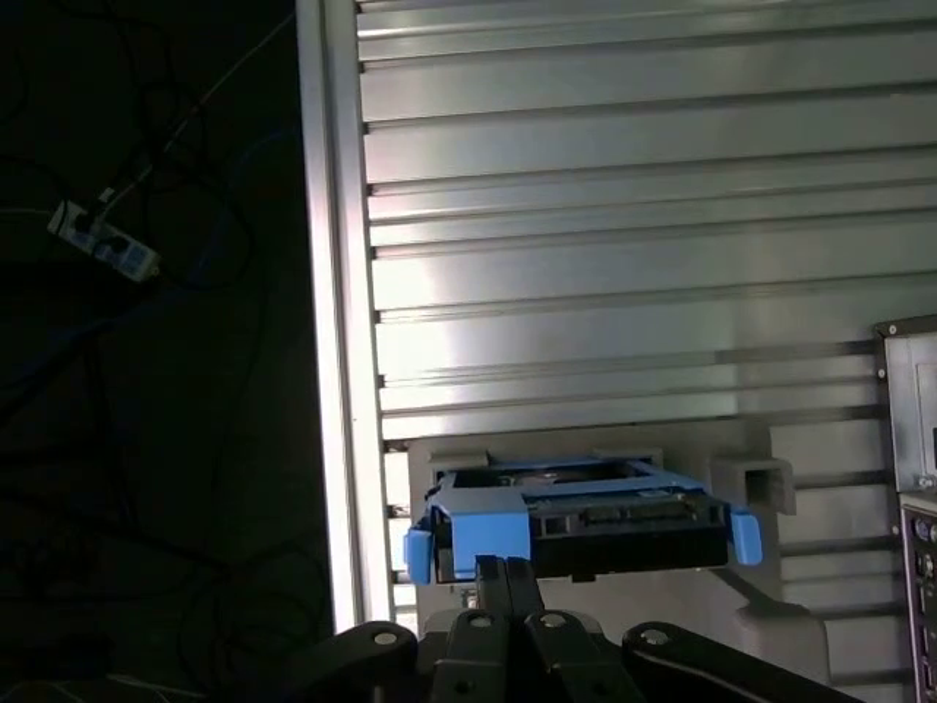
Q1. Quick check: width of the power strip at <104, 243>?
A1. 7.6 cm

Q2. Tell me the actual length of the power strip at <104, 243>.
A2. 25.1 cm

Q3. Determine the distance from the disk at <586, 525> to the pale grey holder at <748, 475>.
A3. 17.5 cm

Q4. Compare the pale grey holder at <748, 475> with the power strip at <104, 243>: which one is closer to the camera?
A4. the pale grey holder

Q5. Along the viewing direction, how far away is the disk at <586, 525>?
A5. 19.9 cm

